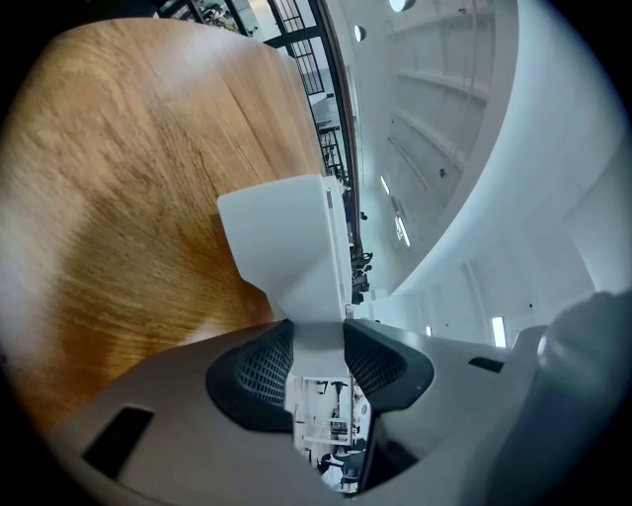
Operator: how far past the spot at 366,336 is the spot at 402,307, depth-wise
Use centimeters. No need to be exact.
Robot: 440 cm
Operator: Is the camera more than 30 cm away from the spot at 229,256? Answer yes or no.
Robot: no
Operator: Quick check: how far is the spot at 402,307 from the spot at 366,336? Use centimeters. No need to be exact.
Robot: 558 cm
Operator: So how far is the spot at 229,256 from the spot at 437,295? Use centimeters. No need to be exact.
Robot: 508 cm
